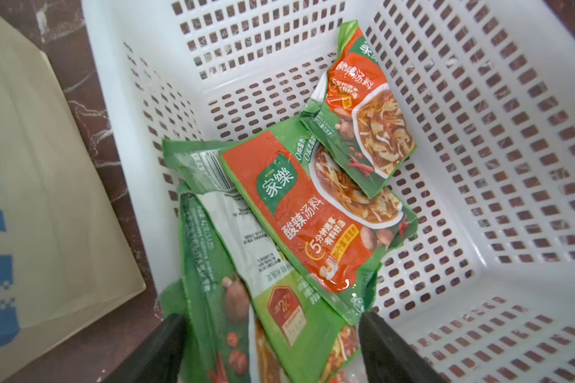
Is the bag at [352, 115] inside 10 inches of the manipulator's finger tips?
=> Yes.
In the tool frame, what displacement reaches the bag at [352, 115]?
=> Right 3.0 inches, up 2.2 inches, forward 6.3 inches.
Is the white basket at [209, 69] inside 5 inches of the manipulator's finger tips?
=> No.
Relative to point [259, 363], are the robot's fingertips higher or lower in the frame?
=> Higher.
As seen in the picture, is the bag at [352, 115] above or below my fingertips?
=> Above.
